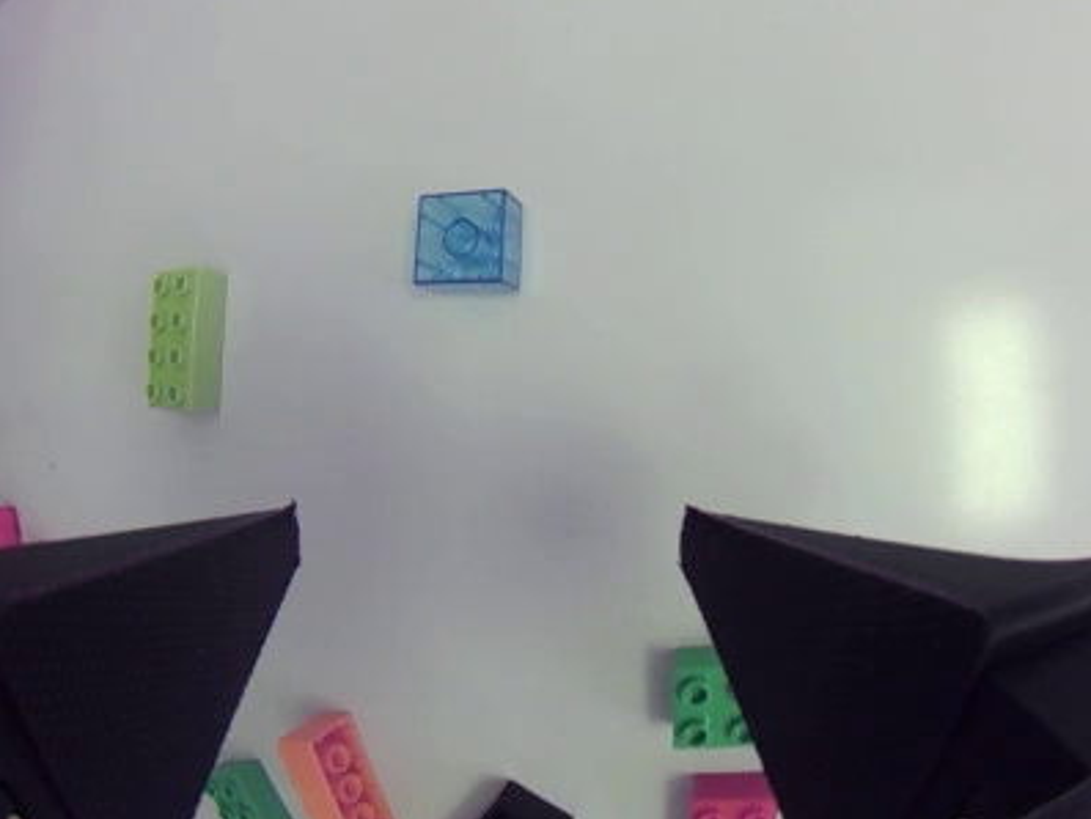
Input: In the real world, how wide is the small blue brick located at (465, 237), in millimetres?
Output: From the image, the width of the small blue brick located at (465, 237) is estimated at 35 millimetres.
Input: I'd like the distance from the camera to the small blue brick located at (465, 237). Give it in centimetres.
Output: The estimated depth of the small blue brick located at (465, 237) from the camera is 20.2 centimetres.
